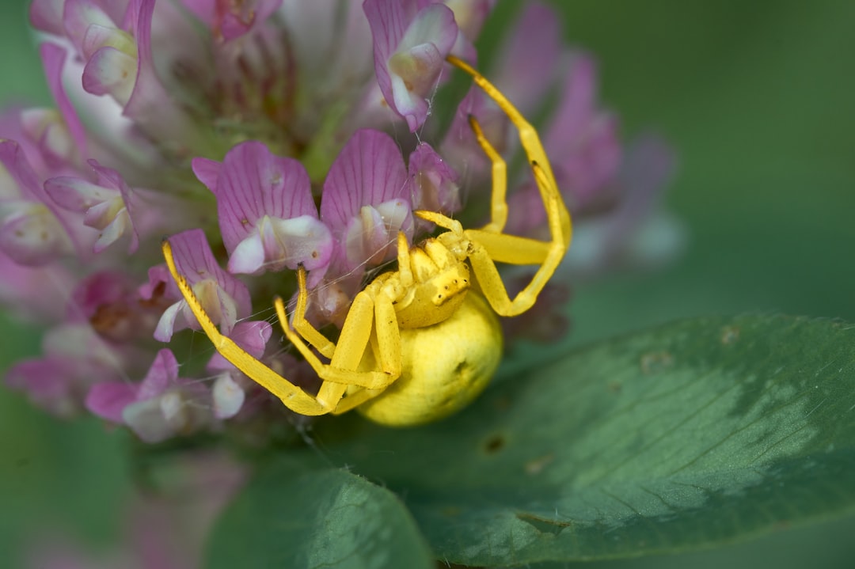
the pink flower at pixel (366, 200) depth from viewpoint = 2.7 in
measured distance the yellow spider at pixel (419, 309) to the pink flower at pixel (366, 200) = 0.2 in
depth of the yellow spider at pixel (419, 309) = 2.8 in
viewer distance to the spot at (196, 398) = 2.8 in
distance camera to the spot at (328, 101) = 3.1 in
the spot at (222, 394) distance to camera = 2.7 in
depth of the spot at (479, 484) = 2.9 in
